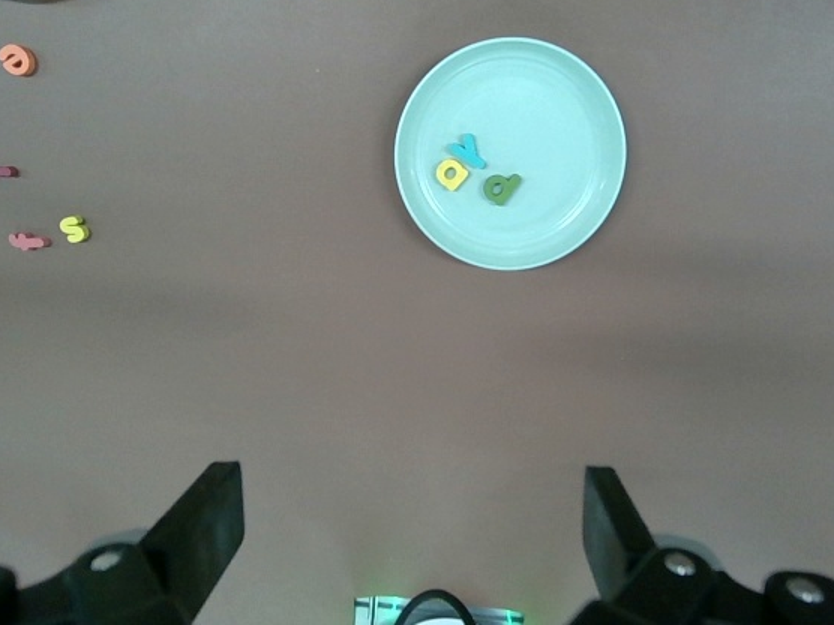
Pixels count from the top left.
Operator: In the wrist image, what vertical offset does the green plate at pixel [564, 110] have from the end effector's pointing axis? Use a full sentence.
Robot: The up/down offset of the green plate from the tool axis, in the gripper frame, is 0.156 m up.
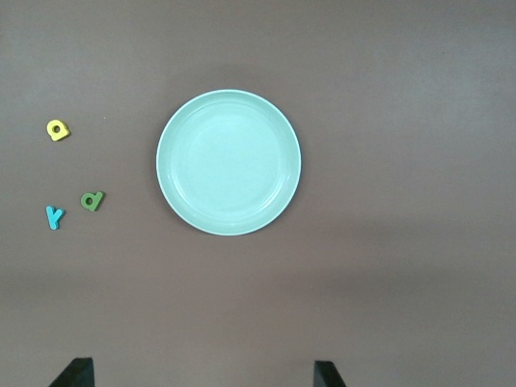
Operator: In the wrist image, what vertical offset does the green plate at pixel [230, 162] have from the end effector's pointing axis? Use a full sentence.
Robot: The up/down offset of the green plate at pixel [230, 162] from the tool axis, in the gripper frame, is 0.116 m up.
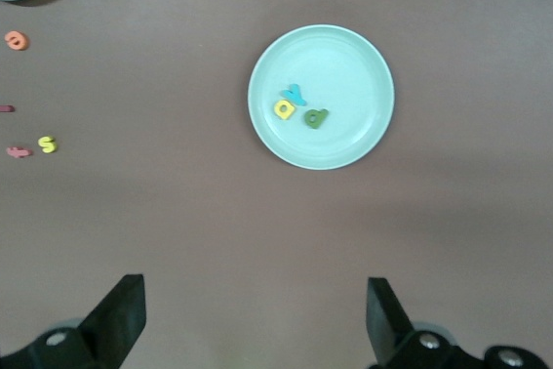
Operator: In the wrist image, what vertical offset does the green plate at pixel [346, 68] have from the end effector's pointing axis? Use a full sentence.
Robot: The up/down offset of the green plate from the tool axis, in the gripper frame, is 0.127 m up.
